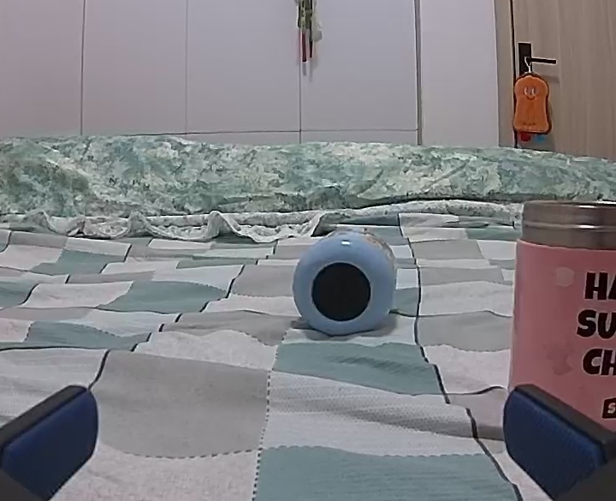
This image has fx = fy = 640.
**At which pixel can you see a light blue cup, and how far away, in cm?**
[343, 285], 50 cm

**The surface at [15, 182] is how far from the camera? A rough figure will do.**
Roughly 125 cm

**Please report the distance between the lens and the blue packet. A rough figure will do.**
Not in view

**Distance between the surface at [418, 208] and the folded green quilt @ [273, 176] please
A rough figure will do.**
Roughly 29 cm

